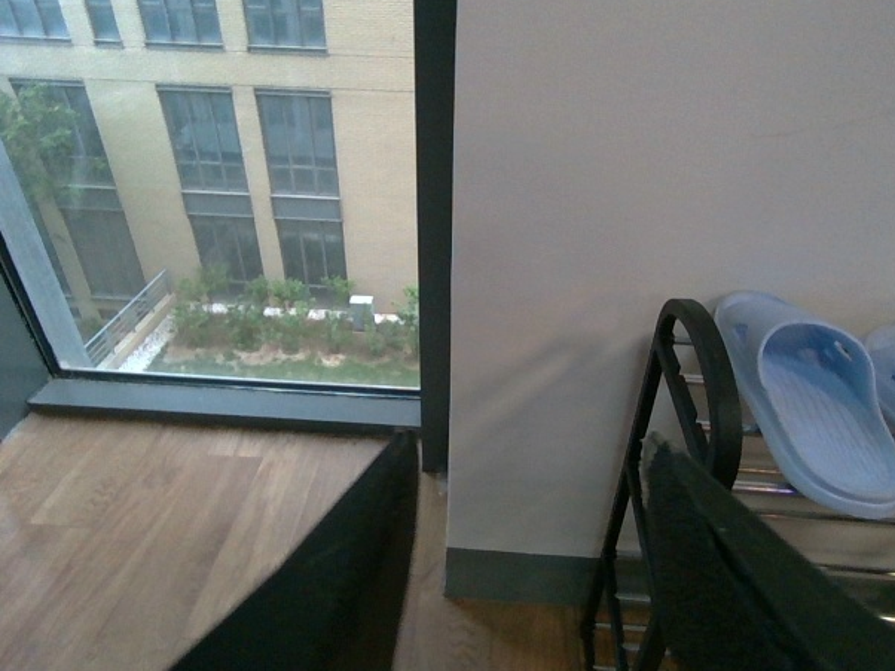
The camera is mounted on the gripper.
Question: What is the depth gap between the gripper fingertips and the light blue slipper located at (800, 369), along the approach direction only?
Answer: 302 millimetres.

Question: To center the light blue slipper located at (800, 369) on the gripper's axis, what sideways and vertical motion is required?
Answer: Right: 245 millimetres; down: 192 millimetres.

